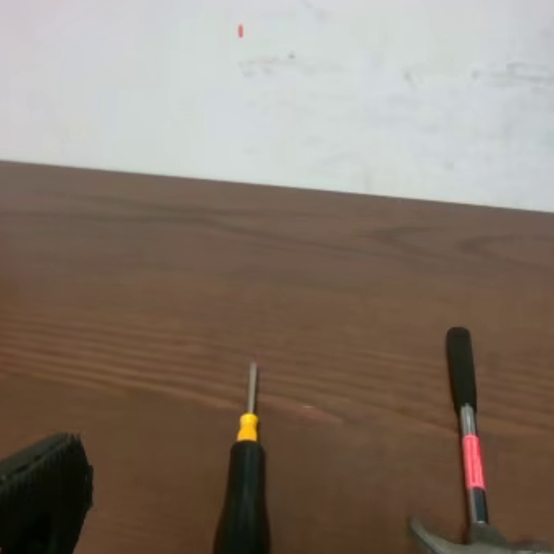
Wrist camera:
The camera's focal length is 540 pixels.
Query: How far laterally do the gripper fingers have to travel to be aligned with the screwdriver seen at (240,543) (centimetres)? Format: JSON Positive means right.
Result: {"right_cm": -4.9}
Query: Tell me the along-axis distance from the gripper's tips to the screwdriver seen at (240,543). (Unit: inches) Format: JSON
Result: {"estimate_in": 3.6}
